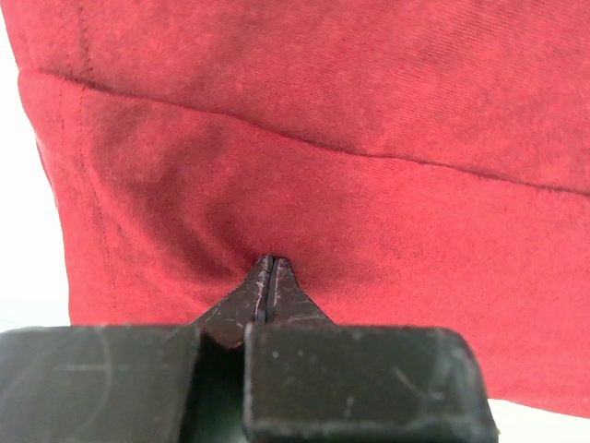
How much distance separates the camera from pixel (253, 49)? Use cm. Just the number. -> 10.7
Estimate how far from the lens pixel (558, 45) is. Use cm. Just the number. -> 9.6
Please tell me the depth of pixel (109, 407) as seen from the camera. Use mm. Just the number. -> 30
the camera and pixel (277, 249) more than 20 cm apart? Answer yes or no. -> No.
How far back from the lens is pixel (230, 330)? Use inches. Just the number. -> 3.0
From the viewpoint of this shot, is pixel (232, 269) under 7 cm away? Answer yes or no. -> No.
